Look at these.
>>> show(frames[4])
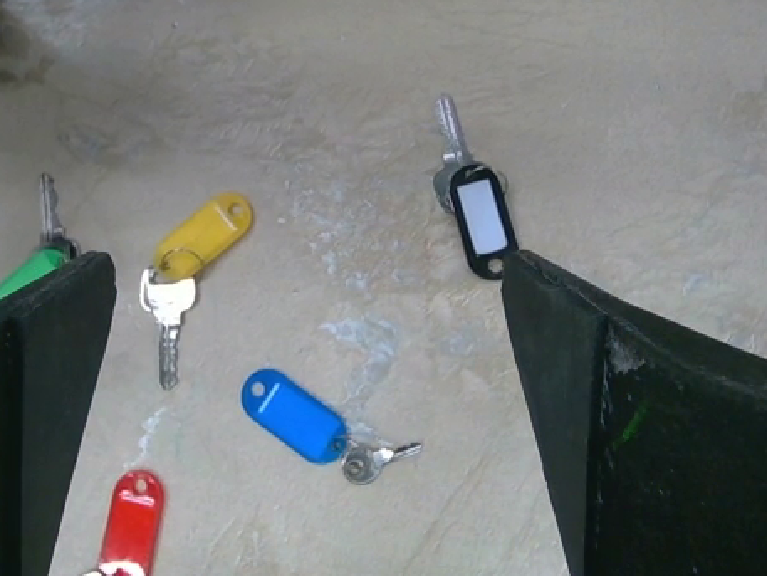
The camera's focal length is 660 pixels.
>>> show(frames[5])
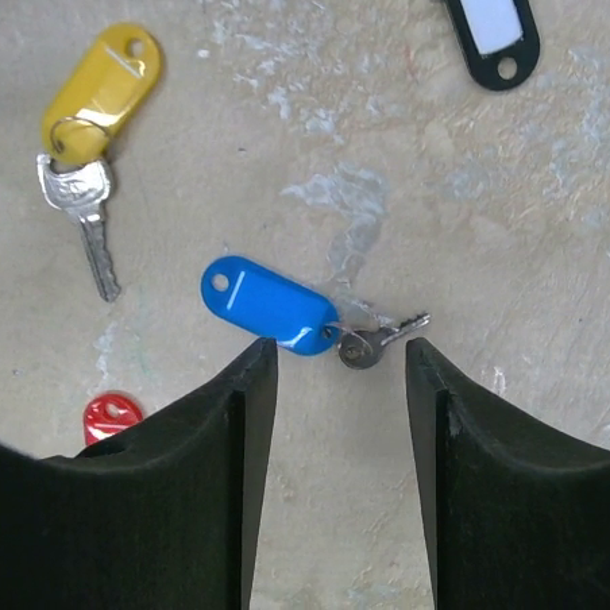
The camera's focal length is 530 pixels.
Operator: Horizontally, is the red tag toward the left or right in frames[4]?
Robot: left
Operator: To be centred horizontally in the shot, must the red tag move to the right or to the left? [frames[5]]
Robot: right
